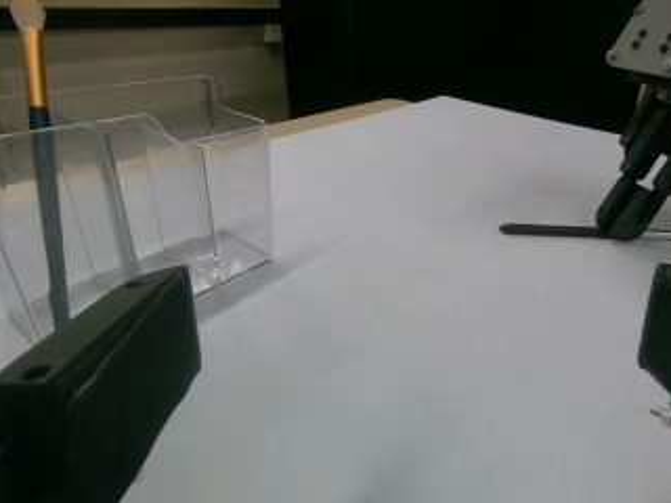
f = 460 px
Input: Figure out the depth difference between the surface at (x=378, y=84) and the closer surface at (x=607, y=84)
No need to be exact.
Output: 54 centimeters
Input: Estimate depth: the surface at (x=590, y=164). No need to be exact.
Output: 46 centimeters
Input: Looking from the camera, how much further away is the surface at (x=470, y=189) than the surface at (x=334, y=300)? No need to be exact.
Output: 14 centimeters
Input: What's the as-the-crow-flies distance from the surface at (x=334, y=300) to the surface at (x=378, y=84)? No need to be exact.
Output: 151 centimeters
